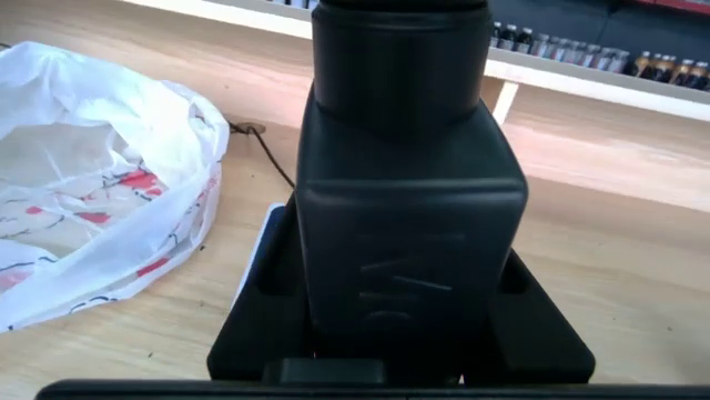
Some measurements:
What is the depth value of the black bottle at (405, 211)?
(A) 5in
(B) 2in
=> (B)
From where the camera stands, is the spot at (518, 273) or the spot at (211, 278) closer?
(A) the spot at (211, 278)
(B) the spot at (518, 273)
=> (B)
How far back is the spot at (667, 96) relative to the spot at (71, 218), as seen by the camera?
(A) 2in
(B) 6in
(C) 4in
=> (C)
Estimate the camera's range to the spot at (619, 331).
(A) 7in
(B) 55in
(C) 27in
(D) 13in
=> (D)
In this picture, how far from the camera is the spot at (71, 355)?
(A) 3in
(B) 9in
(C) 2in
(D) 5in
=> (B)
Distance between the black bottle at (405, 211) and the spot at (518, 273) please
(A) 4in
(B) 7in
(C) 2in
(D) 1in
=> (C)
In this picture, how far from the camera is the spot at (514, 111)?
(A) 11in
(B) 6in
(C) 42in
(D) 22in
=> (D)
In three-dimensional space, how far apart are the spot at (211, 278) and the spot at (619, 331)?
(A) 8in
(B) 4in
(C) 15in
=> (C)
